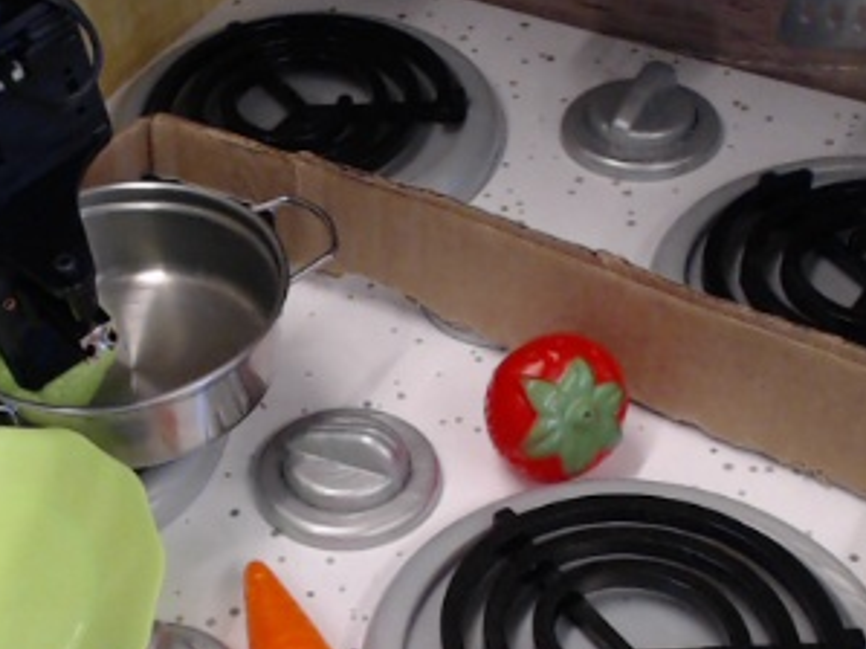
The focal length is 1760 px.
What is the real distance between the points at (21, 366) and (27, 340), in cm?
1.3
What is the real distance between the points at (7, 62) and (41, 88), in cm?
1.3
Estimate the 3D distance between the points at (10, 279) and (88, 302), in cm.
2.4
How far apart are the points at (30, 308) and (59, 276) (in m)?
0.035
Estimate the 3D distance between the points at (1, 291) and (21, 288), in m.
0.006
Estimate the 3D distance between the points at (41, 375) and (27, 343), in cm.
1.7
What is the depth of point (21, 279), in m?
0.438
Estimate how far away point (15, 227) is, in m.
0.426
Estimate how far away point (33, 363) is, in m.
0.462
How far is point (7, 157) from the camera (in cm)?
42.7
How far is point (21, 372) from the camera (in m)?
0.467
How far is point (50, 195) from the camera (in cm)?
43.0
